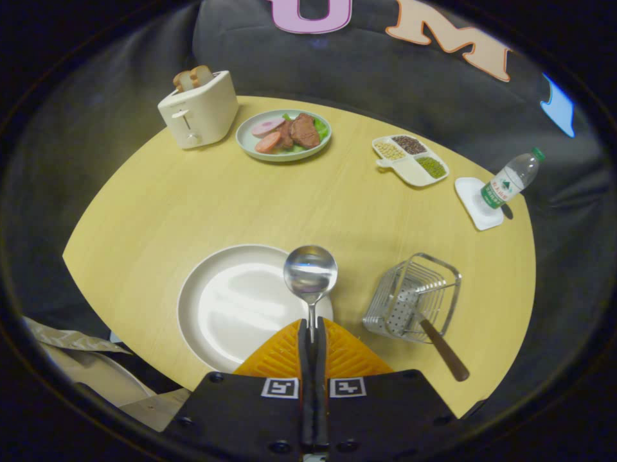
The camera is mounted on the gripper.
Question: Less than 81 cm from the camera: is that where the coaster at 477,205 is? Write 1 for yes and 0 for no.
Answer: 1

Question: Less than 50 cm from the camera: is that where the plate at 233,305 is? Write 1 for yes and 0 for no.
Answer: 1

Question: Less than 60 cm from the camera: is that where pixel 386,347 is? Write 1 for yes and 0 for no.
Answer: 1

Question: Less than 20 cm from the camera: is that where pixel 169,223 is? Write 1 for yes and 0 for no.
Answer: 0

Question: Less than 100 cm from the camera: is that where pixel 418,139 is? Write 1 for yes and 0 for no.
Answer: 1

